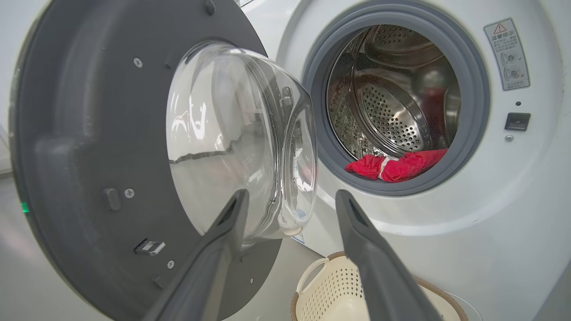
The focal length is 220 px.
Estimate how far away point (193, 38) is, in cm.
23.0
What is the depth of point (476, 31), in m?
0.249
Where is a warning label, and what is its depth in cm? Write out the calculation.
Position in the image: (506, 53)
Edge pixels: (498, 21), (518, 88)
Span in pixels = √((518 - 498)² + (88 - 21)²) = 70 px
True span ≈ 8.0 cm
Depth = focal length × true span / span in pixels = 220 × 8.0 / 70 = 25.1 cm
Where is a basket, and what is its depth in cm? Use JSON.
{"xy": [330, 289], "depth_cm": 55.3}
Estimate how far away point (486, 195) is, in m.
0.312
